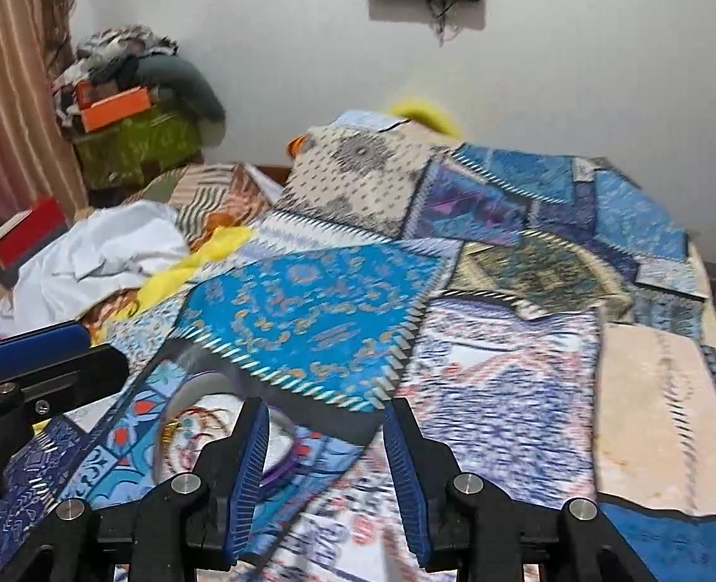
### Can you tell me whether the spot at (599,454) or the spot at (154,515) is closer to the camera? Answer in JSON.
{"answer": "spot at (154,515)"}

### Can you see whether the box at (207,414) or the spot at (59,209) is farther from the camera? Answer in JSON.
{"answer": "spot at (59,209)"}

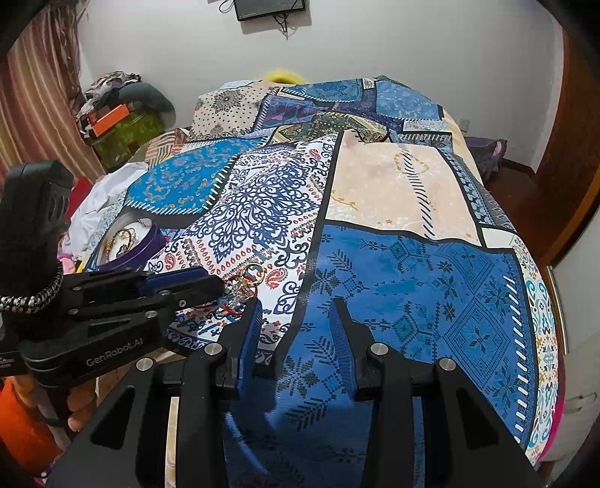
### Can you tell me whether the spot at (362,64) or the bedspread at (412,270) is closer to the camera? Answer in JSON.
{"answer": "bedspread at (412,270)"}

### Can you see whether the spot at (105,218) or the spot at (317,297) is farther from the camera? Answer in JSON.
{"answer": "spot at (105,218)"}

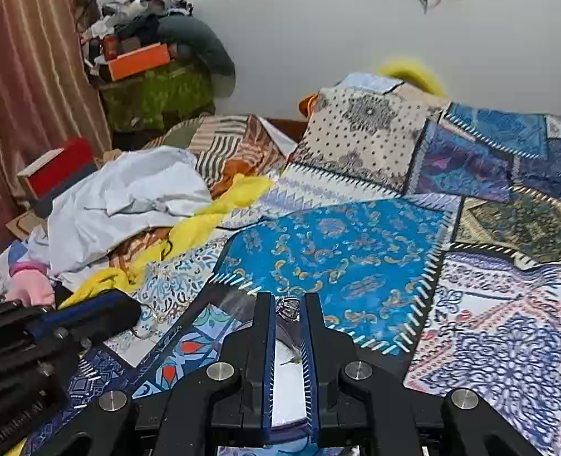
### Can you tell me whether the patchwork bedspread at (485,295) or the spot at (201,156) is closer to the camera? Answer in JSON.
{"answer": "patchwork bedspread at (485,295)"}

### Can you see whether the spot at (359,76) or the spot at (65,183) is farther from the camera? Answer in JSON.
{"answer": "spot at (65,183)"}

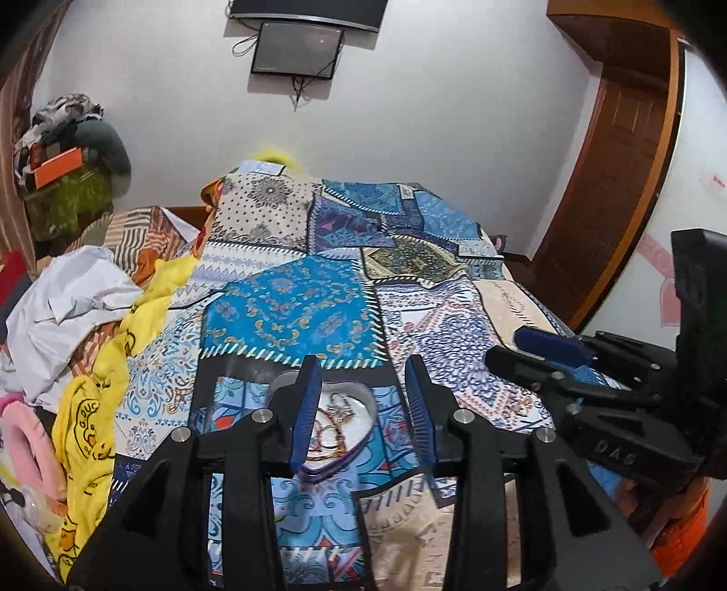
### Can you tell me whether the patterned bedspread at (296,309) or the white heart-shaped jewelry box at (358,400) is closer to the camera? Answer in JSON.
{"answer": "white heart-shaped jewelry box"}

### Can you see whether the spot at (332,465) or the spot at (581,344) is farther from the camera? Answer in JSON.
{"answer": "spot at (332,465)"}

